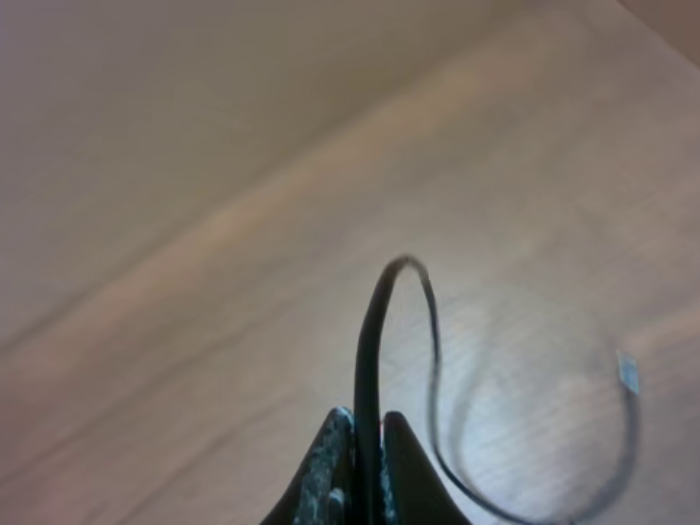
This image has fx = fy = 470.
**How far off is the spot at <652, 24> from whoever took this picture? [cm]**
47.6

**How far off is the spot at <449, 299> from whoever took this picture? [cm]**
45.7

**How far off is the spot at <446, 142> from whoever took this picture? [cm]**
51.6

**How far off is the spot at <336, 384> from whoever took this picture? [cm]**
46.9

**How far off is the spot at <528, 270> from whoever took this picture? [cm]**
44.0

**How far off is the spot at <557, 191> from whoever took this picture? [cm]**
45.5

